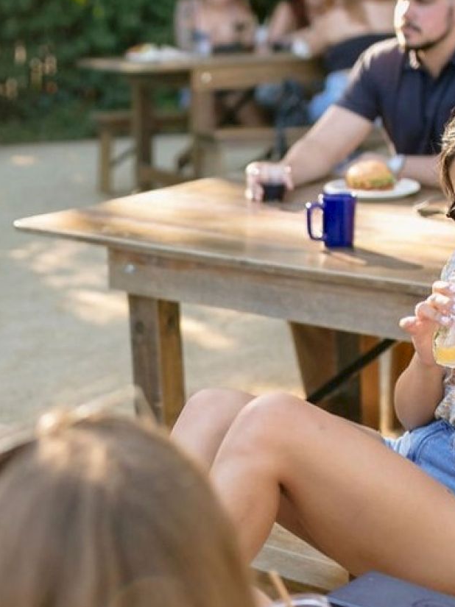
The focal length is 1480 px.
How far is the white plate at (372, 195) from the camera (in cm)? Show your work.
Opposite edges: (322, 188), (421, 189)
True span ≈ 28.6 cm
Span in the image = √((421 - 322)² + (189 - 188)²) = 99 px
Depth = focal length × true span / span in the image = 1480 × 28.6 / 99 = 427.6 cm
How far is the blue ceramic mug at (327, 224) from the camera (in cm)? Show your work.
Opposite edges: (330, 191), (330, 250)
True span ≈ 14.6 cm
Span in the image = 250 - 191 = 59 px
Depth = focal length × true span / span in the image = 1480 × 14.6 / 59 = 366.2 cm
